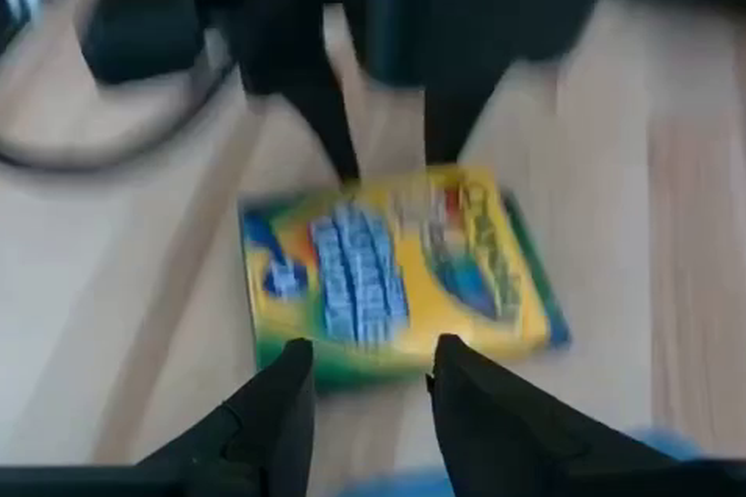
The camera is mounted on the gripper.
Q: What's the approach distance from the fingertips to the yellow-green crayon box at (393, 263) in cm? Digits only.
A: 6.2
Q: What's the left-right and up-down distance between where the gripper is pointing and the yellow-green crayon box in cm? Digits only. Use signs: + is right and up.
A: 1.2, 0.0
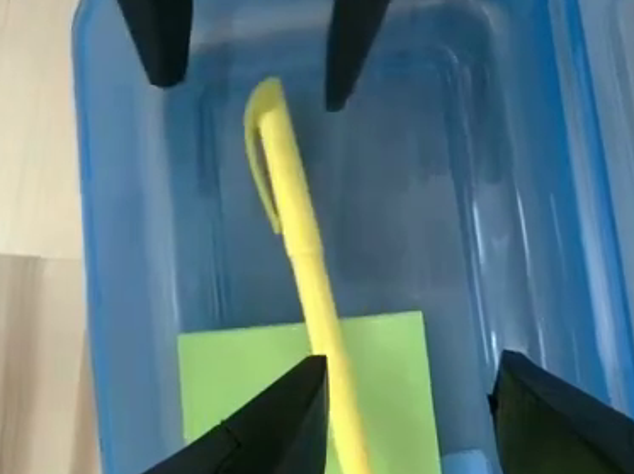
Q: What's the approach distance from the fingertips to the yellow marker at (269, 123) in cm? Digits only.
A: 8.5
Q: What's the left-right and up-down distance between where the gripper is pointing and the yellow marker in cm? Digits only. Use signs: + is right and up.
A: -3.9, 4.2
